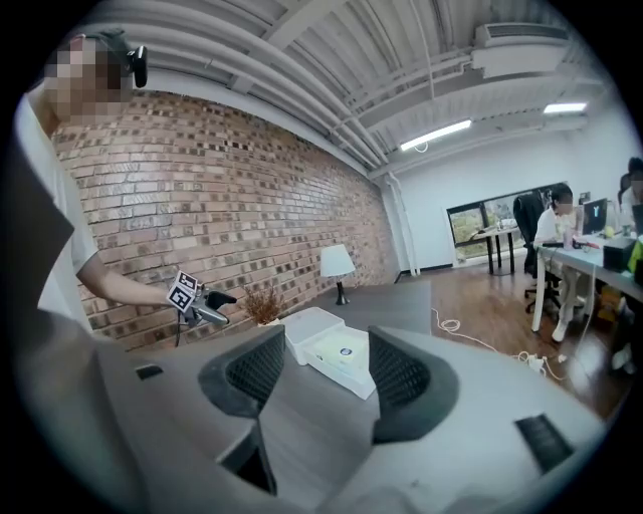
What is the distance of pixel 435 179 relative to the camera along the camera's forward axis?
2.600 metres

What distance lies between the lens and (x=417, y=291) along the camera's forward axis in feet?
2.446

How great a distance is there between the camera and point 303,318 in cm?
60.9

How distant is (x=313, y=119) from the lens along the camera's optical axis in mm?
1727

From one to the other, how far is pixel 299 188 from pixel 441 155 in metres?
2.923

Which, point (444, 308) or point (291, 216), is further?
point (444, 308)

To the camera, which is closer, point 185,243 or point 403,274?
point 185,243

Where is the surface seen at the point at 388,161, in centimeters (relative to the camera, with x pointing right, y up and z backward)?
(130.5, 185.2, -257.7)

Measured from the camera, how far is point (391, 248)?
3190 mm

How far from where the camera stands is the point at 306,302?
108.7cm

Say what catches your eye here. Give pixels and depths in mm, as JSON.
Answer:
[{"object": "box", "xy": [323, 345], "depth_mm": 375}]

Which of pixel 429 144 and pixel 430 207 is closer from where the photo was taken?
pixel 429 144

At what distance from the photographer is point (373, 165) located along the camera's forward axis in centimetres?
260.3

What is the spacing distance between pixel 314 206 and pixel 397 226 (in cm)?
274.3

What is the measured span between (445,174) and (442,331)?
3101mm

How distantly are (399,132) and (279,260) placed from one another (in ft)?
10.136

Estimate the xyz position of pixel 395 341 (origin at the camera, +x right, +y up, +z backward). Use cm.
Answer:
(4.5, -5.3, -8.0)

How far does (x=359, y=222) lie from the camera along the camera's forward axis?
2.073 meters
